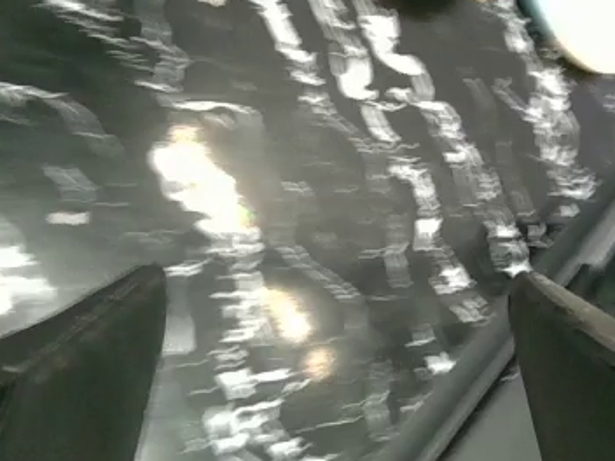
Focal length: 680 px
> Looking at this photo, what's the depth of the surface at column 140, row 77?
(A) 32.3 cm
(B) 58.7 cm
(A) 32.3 cm
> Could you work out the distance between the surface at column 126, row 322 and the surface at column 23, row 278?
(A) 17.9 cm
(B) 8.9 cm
(A) 17.9 cm
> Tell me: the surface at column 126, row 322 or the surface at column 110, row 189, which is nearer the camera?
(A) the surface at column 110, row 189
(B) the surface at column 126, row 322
(B) the surface at column 126, row 322
